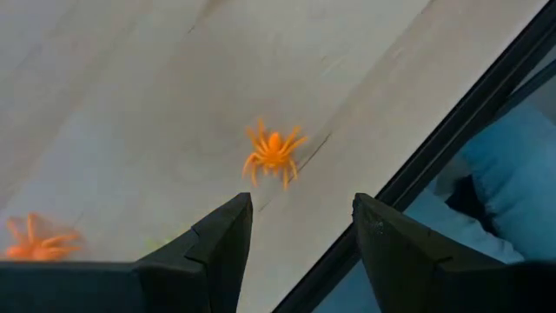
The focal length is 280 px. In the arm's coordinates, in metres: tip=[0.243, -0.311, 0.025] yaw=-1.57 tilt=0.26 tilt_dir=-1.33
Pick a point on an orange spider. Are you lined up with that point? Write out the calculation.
Orange spider: at (273, 155)
Going straight down, the gripper lands at: (283, 178)
Gap right in the picture ≈ -0.006 m
Gap up in the picture ≈ 0.013 m
Picture right, in the arm's axes = (cos(yaw), sin(yaw)) = (cos(-1.57), sin(-1.57)) = (0.001, -1.000)
Picture up, in the arm's axes = (-sin(yaw), cos(yaw)) = (1.000, 0.001)
Move = gap right × picture right + gap up × picture up = -0.006 × (0.001, -1.000) + 0.013 × (1.000, 0.001) = (0.013, 0.006) m
Goal = tip + move = (0.243, -0.311) + (0.013, 0.006) = (0.256, -0.305) m
Length of the move = √(0.013² + 0.006²) = 0.014 m
Lined up (within 0.02 m)? 0.014 < 0.02, so yes
